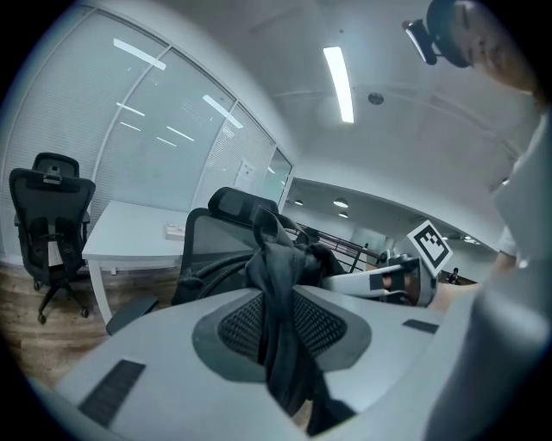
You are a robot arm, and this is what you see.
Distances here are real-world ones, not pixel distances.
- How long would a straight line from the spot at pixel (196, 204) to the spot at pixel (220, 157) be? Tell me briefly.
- Straight line: 2 feet.
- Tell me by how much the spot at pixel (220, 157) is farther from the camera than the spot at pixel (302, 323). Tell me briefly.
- The spot at pixel (220, 157) is farther by 5 feet.
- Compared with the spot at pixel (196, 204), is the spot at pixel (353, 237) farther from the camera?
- Yes
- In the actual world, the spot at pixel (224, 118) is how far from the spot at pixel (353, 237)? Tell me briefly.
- It's about 21 feet.
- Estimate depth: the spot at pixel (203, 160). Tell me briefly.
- Its depth is about 4 feet.
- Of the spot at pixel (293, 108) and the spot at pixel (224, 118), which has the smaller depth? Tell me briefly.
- The spot at pixel (224, 118) is closer to the camera.
